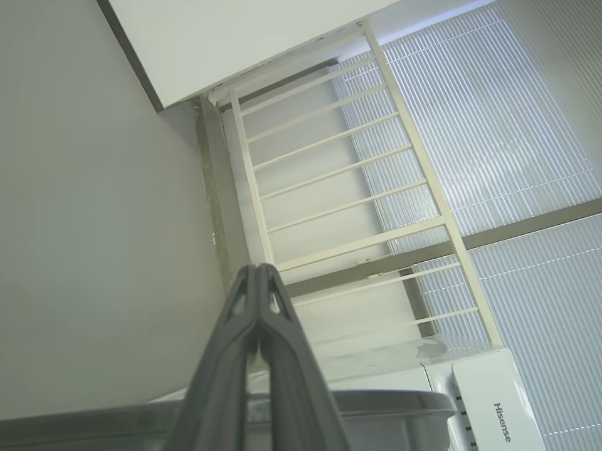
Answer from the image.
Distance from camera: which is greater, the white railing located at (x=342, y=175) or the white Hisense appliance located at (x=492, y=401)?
the white railing

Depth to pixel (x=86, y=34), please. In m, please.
0.922 m

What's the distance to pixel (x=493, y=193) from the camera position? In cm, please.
131.4 cm

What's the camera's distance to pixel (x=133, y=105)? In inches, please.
42.1 in

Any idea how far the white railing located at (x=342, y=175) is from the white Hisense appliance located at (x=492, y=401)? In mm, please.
990 mm

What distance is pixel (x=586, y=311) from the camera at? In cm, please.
123.3 cm

